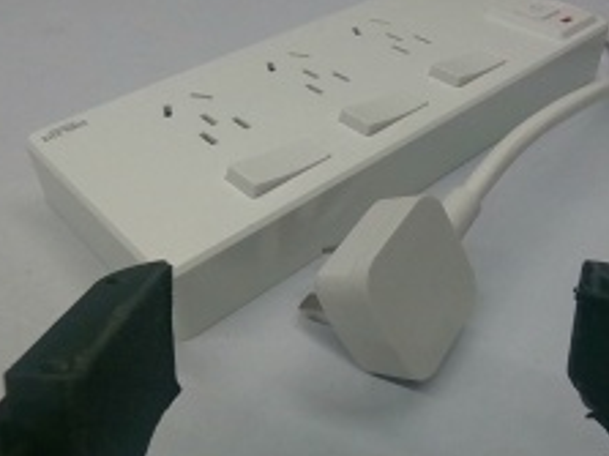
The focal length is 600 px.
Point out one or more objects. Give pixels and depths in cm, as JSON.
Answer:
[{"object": "plug", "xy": [400, 282], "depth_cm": 13.3}]

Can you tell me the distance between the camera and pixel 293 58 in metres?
0.226

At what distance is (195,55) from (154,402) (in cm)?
23.2

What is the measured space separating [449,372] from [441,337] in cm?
1.2

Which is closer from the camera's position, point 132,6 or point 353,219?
point 353,219

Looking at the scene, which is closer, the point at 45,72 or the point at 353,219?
the point at 353,219

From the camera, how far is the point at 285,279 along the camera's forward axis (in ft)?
0.573

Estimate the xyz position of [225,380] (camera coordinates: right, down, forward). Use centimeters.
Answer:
(-2.0, 3.9, 14.8)

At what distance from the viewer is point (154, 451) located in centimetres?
13.4

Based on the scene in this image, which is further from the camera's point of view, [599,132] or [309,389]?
[599,132]

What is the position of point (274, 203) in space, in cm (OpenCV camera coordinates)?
(-0.8, -0.6, 16.2)

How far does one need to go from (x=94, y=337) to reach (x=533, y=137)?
0.148 metres

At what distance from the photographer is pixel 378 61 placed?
0.222 metres

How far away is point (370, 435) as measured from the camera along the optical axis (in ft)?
0.444

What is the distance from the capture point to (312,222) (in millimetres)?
171

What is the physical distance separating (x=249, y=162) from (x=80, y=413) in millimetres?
115

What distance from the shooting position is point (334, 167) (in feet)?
0.568

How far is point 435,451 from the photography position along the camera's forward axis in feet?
0.431
